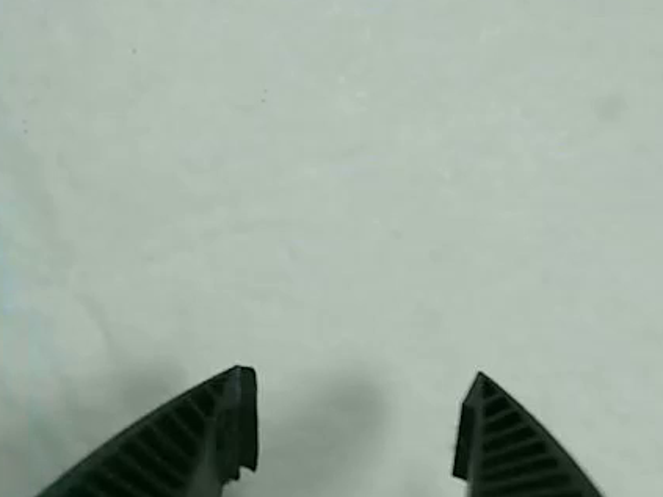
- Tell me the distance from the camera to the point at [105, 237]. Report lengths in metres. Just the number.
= 0.151
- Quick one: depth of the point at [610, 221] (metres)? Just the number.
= 0.159
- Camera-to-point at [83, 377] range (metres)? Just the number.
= 0.144
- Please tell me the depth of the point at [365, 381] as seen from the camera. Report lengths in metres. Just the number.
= 0.148
